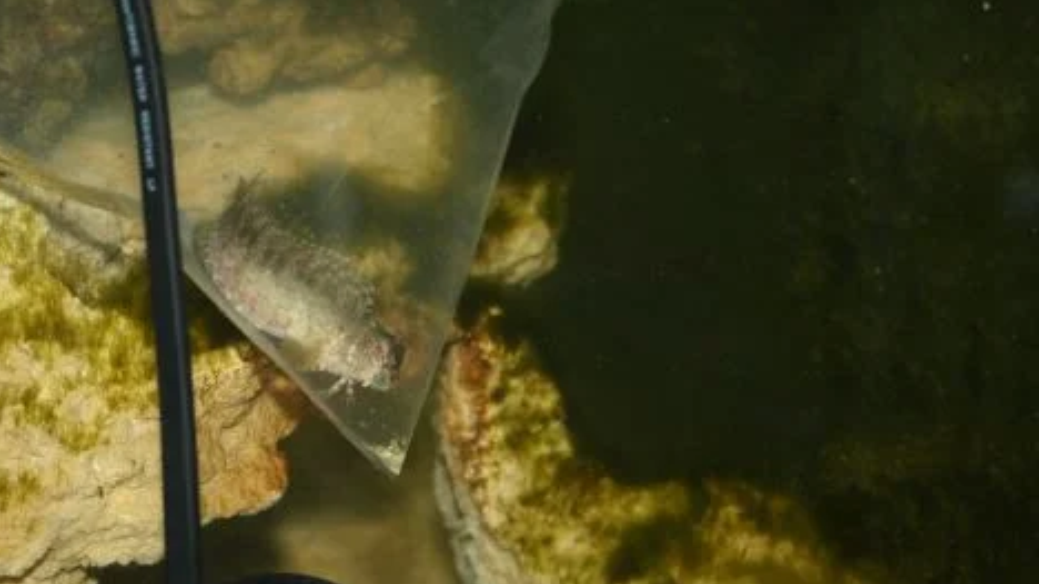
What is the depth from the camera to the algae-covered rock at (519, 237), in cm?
71.8
